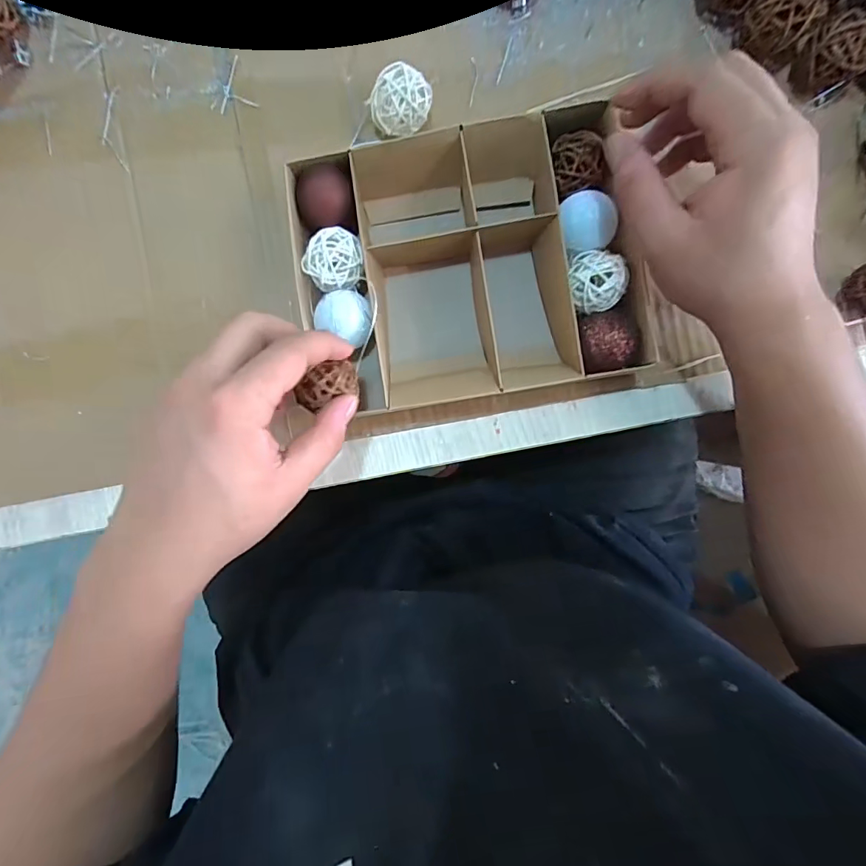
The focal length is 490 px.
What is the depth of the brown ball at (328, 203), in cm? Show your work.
Edge pixels: (315, 163), (315, 232)
Real size ≈ 4.6 cm
Apparent size = 232 - 163 = 69 px
Depth = focal length · real size / apparent size = 490 · 4.6 / 69 = 32.7 cm
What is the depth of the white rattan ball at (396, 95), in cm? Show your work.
Edge pixels: (400, 61), (400, 137)
Real size ≈ 5.0 cm
Apparent size = 137 - 61 = 76 px
Depth = focal length · real size / apparent size = 490 · 5.0 / 76 = 32.2 cm
